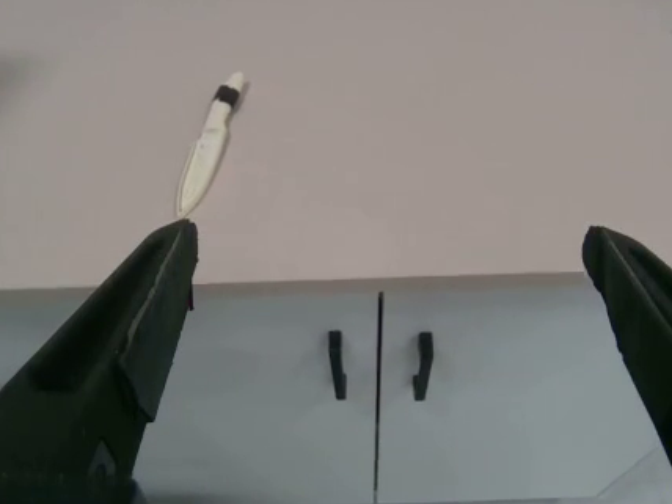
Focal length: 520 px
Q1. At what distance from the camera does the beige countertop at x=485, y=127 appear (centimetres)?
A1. 48.9 cm from the camera.

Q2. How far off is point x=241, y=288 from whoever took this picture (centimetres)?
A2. 39.1 cm from the camera.

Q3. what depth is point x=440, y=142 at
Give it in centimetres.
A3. Close to 47.7 cm.

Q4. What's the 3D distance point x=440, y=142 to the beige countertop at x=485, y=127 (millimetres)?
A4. Somewhere around 51 mm.

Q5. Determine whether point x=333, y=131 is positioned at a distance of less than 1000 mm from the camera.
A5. yes

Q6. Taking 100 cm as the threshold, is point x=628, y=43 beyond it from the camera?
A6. no

